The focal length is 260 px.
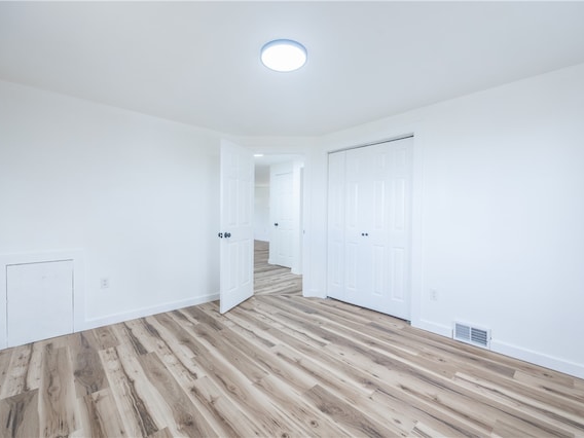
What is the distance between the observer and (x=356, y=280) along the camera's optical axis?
347cm

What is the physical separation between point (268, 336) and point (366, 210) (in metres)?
1.89

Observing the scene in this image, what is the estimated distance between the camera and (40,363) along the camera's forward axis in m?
2.03

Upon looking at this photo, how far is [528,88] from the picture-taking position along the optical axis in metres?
2.17

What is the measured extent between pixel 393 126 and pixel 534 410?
2.61 m

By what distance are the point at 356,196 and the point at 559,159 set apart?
1869 millimetres

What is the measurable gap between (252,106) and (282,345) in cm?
234

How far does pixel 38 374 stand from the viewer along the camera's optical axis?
74.3 inches

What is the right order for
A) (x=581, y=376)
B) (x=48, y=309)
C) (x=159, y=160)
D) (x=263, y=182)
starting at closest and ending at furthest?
(x=581, y=376)
(x=48, y=309)
(x=159, y=160)
(x=263, y=182)

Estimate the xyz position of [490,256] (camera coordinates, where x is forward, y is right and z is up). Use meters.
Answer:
(2.35, 1.76, -0.33)

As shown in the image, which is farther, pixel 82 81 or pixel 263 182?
pixel 263 182

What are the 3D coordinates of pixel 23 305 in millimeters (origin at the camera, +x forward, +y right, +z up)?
(2320, -2399, -774)

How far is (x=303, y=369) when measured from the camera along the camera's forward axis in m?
2.02

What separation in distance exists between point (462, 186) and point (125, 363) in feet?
10.8

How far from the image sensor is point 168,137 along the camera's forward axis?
10.3ft

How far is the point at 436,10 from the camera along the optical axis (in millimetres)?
1437

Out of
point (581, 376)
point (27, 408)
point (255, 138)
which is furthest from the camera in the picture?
point (255, 138)

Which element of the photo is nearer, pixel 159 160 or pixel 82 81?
pixel 82 81

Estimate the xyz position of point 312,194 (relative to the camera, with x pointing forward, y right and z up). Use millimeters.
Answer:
(3797, 285, 349)

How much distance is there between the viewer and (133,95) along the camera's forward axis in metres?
2.46

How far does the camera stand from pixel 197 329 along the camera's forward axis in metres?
2.68

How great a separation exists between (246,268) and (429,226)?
2307 mm
